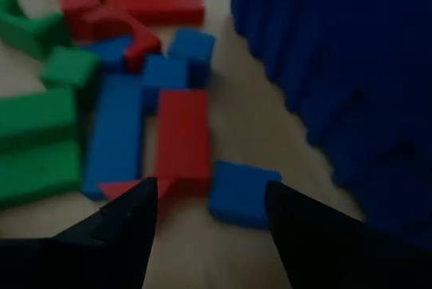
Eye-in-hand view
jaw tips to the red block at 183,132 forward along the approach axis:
5 centimeters
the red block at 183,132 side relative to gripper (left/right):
left
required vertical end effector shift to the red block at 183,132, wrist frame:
1 centimeter up
